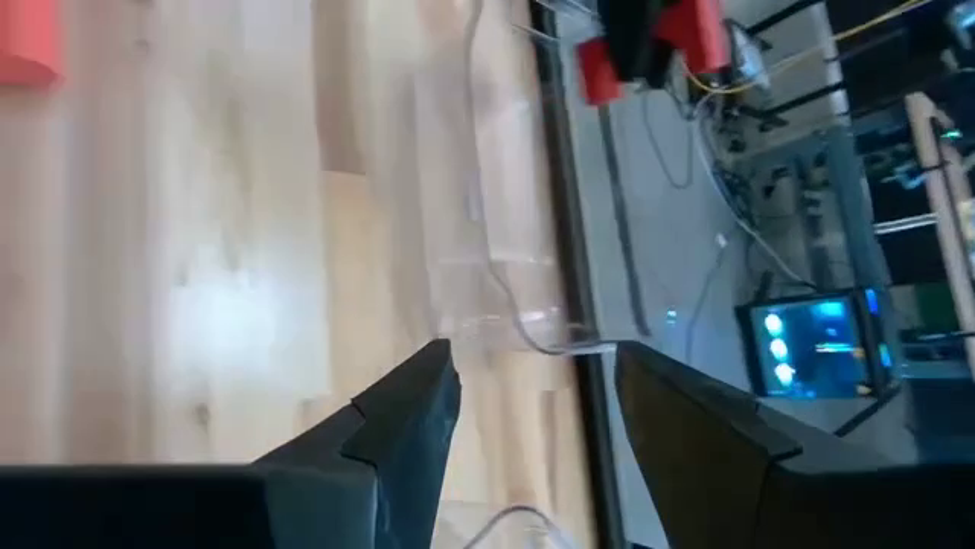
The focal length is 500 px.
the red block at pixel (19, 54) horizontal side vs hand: left
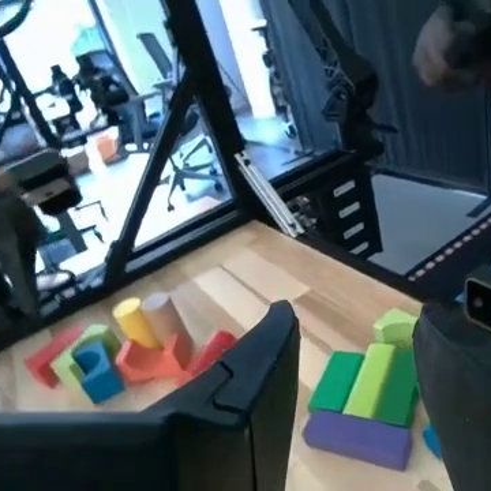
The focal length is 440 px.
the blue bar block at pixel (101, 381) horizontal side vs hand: left
